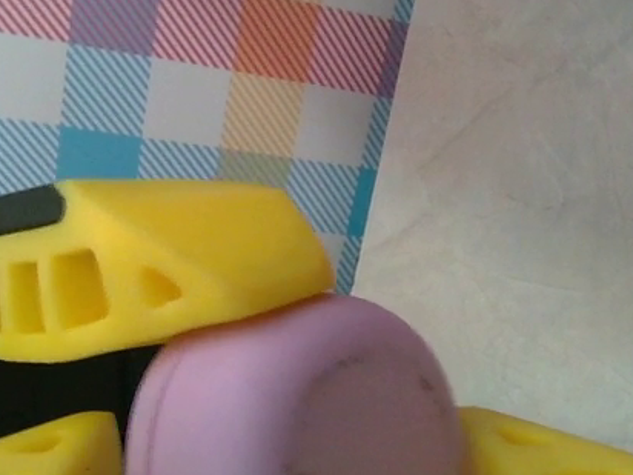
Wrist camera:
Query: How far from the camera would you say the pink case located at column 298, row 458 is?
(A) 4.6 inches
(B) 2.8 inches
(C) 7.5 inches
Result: (B) 2.8 inches
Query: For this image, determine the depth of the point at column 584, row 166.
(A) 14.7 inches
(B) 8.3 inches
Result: (A) 14.7 inches
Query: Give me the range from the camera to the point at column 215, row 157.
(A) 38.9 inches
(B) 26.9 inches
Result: (B) 26.9 inches
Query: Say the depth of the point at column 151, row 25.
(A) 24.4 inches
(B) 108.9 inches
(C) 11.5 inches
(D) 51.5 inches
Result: (A) 24.4 inches
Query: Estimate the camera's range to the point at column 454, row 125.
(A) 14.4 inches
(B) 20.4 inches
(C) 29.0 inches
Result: (B) 20.4 inches
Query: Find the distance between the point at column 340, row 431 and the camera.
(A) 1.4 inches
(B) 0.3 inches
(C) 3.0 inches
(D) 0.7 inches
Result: (C) 3.0 inches
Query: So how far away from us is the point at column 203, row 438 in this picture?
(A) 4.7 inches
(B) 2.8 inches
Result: (B) 2.8 inches
